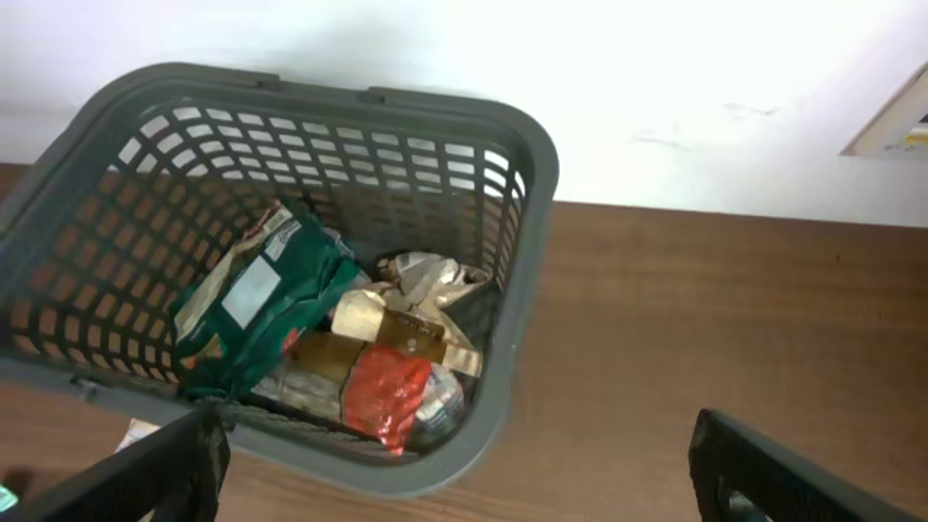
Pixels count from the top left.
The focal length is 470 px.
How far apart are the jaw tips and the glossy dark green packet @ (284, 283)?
Around 38.0 centimetres
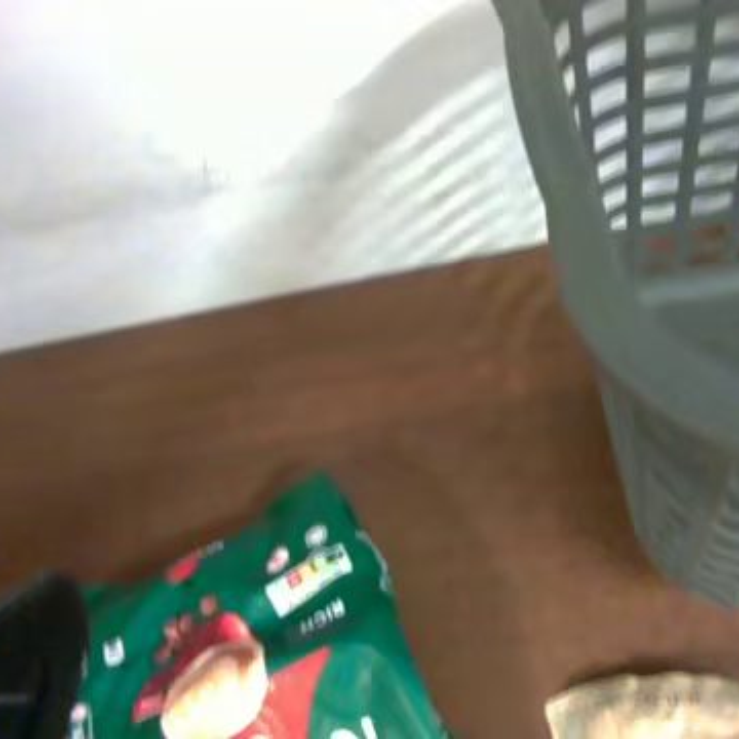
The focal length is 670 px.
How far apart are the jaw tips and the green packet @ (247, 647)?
Around 29.0 centimetres
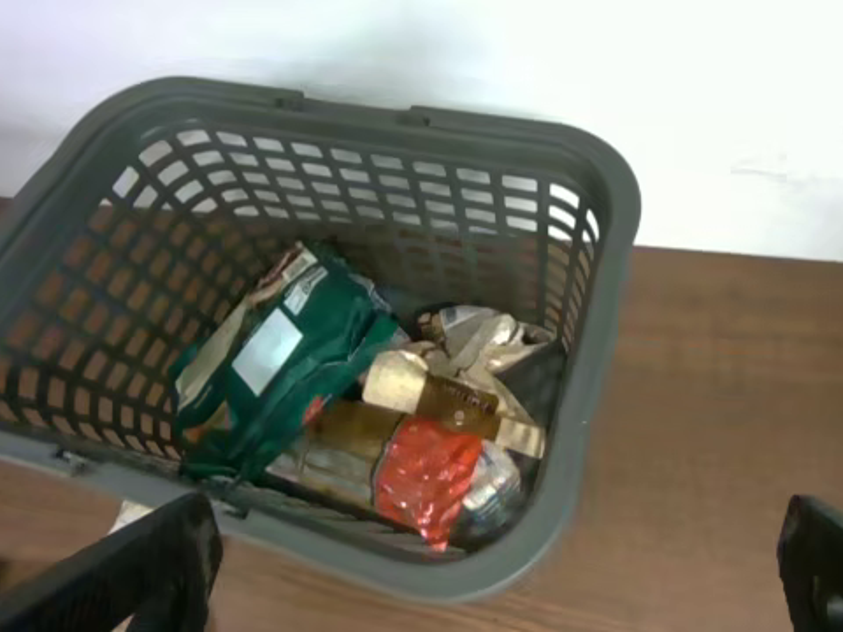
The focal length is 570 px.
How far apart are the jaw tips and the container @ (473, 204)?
Around 38.9 centimetres
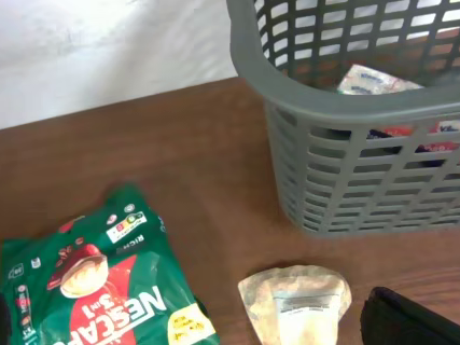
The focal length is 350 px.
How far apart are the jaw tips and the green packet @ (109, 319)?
Around 30.5 centimetres
